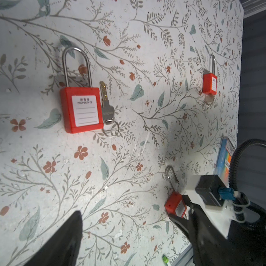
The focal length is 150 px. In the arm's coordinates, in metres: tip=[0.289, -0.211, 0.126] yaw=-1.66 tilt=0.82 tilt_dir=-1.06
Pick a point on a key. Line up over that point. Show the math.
Key: pixel (106, 103)
Spot straight below the gripper: (71, 176)
Gap right in the image: about 0.045 m
Gap up in the image: about 0.083 m
Image right, in the arm's axes = (cos(yaw), sin(yaw)) = (cos(-1.66), sin(-1.66)) = (-0.089, -0.996)
Image up, in the arm's axes = (-sin(yaw), cos(yaw)) = (0.996, -0.089)
Move = gap right * image right + gap up * image up = 0.045 * (-0.089, -0.996) + 0.083 * (0.996, -0.089) = (0.079, -0.052) m
Goal = tip + move = (0.289, -0.211) + (0.079, -0.052) = (0.368, -0.263) m
Distance to move = sqrt(0.079^2 + (-0.052)^2) = 0.095 m
Lined up before the move (within 0.02 m)? 0.095 >= 0.02, so no
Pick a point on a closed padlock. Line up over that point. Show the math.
Closed padlock: pixel (82, 110)
Spot straight below the gripper: (71, 176)
Gap right in the image: about 0.005 m
Gap up in the image: about 0.071 m
Image right, in the arm's axes = (cos(yaw), sin(yaw)) = (cos(-1.66), sin(-1.66)) = (-0.089, -0.996)
Image up, in the arm's axes = (-sin(yaw), cos(yaw)) = (0.996, -0.089)
Move = gap right * image right + gap up * image up = 0.005 * (-0.089, -0.996) + 0.071 * (0.996, -0.089) = (0.070, -0.011) m
Goal = tip + move = (0.289, -0.211) + (0.070, -0.011) = (0.359, -0.222) m
Distance to move = sqrt(0.070^2 + (-0.011)^2) = 0.071 m
Lined up before the move (within 0.02 m)? 0.071 >= 0.02, so no
